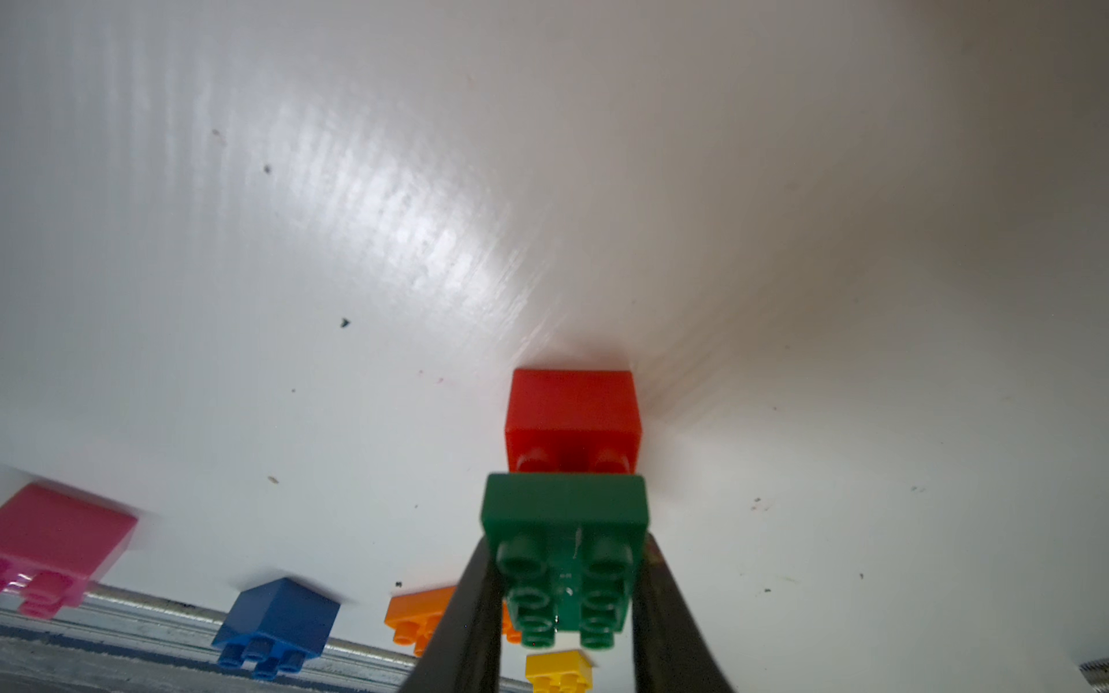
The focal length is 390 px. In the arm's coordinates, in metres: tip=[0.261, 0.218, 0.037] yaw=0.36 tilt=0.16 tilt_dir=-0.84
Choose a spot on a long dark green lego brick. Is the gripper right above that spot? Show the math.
Long dark green lego brick: at (564, 525)
Where the gripper would land: (562, 563)
Error right in the picture ≈ 0.000 m
Error up in the picture ≈ 0.027 m
Picture right, in the arm's axes = (cos(yaw), sin(yaw)) = (cos(0.36), sin(0.36)) = (0.936, 0.352)
Picture up, in the arm's axes = (-sin(yaw), cos(yaw)) = (-0.352, 0.936)
Move = error right × picture right + error up × picture up = 0.000 × (0.936, 0.352) + 0.027 × (-0.352, 0.936) = (-0.010, 0.025) m
Target = tip + move = (0.261, 0.218) + (-0.010, 0.025) = (0.251, 0.243) m
Length of the move = √((-0.010)² + 0.025²) = 0.027 m
Lined up (within 0.02 m)? 0.027 ≥ 0.02, so no
